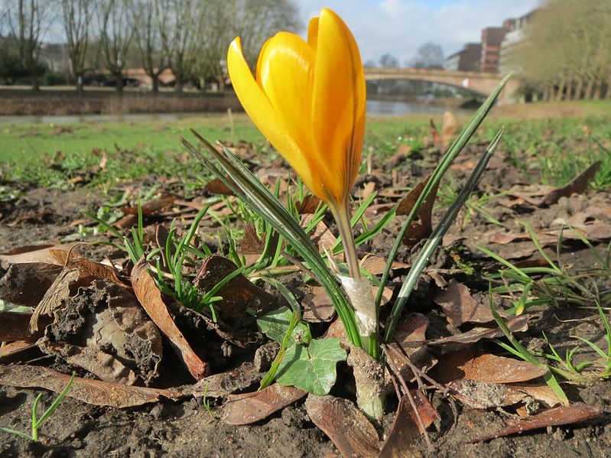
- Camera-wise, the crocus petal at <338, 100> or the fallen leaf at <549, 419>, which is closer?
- the crocus petal
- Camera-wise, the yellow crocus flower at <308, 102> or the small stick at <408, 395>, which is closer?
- the yellow crocus flower
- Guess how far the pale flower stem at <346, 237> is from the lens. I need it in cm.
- ~15cm
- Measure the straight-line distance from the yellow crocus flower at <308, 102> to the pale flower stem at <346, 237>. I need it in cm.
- ~3cm
